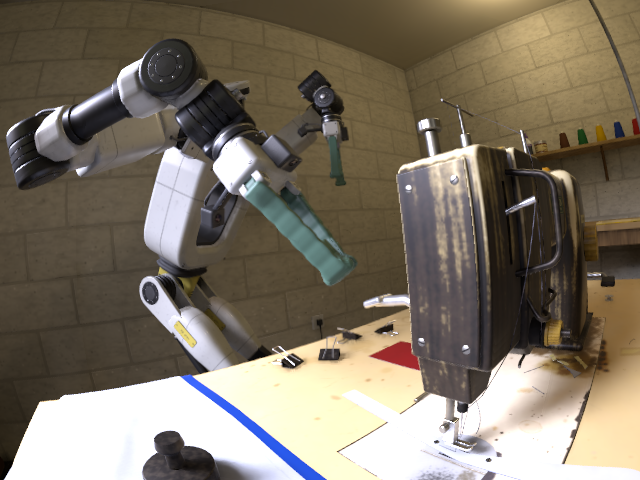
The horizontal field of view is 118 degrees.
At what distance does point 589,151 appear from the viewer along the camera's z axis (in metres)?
1.412

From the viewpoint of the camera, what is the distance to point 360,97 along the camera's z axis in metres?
2.236

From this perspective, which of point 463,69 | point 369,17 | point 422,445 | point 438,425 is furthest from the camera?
point 463,69

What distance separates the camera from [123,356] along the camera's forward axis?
3.949 ft

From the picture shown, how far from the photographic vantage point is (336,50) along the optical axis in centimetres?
212.9

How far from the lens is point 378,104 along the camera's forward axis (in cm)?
235.2

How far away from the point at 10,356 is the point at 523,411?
70.10 inches

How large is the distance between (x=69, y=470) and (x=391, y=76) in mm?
3022

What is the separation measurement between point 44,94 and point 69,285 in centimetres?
96.1

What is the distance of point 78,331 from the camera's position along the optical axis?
1.087 m

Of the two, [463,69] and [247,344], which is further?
[463,69]

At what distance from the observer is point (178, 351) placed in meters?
1.369

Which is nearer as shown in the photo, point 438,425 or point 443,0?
point 438,425

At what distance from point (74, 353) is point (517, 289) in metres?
1.623

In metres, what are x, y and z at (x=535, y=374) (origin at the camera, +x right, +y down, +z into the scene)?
(0.259, 0.162, 0.287)

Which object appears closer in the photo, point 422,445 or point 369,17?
point 422,445

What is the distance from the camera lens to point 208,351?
33.06 inches

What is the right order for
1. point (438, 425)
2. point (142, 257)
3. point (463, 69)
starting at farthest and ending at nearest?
1. point (463, 69)
2. point (142, 257)
3. point (438, 425)

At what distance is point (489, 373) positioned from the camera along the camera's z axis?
0.196 meters

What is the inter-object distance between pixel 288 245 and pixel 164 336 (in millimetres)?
853

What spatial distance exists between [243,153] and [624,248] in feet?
7.488

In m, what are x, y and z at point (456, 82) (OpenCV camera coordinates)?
(1.151, -1.328, 2.219)

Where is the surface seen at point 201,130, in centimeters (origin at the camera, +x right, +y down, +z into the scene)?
(-14.0, -13.0, 33.4)
